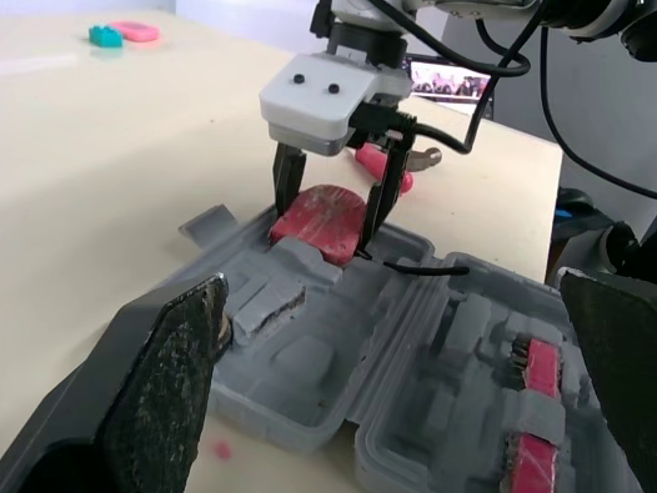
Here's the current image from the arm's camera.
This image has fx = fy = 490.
Q1. am i right that the spot at (285,257) is further from camera than the spot at (601,315)
Reply YES or NO.
A1. YES

Q2. Along the viewing direction, how far away is the spot at (215,267)?
A2. 29.7 cm

Q3. Depth ordering question: the spot at (271,468) in front of the spot at (518,310) relative to the camera? Reply YES or NO.
A3. YES

Q4. Depth of the spot at (427,268) from the viewer?
A4. 32.6 cm

Q5. Determine whether the spot at (425,355) is positioned at a distance of less than 12 cm from the camera. Reply YES or NO.
A5. NO

Q6. Measure how far the spot at (215,267) and the spot at (285,257) are from each other.
A6. 4.5 cm

